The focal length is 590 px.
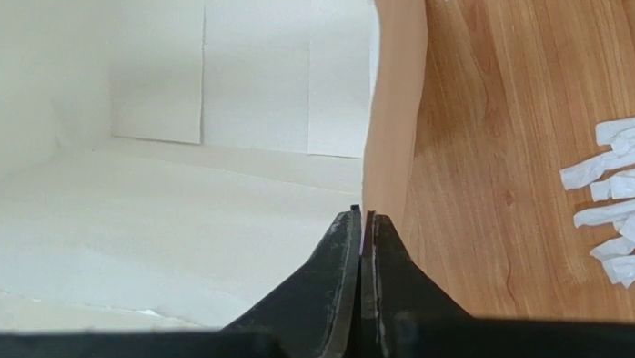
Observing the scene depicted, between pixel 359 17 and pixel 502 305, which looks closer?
pixel 359 17

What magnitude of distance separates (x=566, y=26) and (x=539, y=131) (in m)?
0.07

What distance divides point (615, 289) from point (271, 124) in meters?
0.25

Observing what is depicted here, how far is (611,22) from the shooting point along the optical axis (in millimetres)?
339

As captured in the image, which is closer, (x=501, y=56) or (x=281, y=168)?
(x=501, y=56)

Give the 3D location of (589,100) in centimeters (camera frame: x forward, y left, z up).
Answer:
(35.2, -17.0, 4.9)

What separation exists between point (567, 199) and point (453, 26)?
0.436 ft

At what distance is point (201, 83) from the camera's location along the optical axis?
1.269 feet

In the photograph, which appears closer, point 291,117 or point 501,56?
point 501,56

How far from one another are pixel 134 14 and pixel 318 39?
12.0 centimetres

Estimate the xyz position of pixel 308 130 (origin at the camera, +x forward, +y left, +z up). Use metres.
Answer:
(0.383, 0.005, 0.032)

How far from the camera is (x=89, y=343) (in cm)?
3.6

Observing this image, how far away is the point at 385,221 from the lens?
0.14 meters

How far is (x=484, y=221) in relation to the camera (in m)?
0.38

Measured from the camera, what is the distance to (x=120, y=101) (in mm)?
400

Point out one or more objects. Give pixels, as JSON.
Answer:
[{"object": "paper bag", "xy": [60, 106]}]

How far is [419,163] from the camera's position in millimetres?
382

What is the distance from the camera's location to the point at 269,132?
38.9 cm
